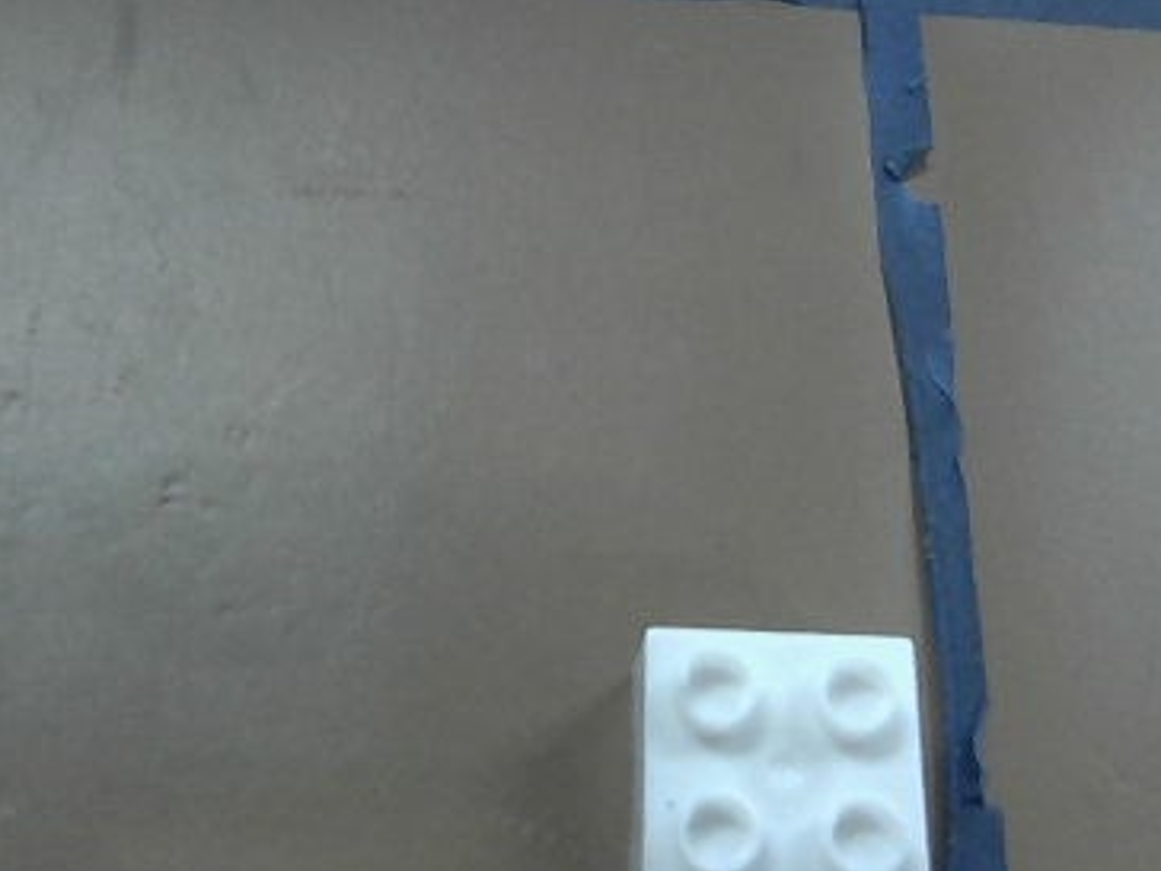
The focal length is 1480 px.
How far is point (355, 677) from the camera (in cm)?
18.7
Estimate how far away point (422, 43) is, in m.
0.230
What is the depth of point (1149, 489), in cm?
20.7
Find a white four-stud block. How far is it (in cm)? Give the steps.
Pixel: (779, 741)
Opposite edges: (638, 781), (921, 785)
Apparent size = √((921 − 638)² + (785 − 781)²) = 283 px
Actual size ≈ 3.2 cm
Distance = focal length × actual size ÷ apparent size = 1480 × 3.2 ÷ 283 = 16.7 cm
